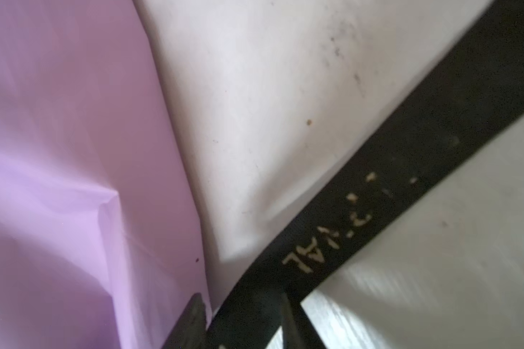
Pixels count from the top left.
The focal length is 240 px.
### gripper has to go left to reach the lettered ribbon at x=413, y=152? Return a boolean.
False

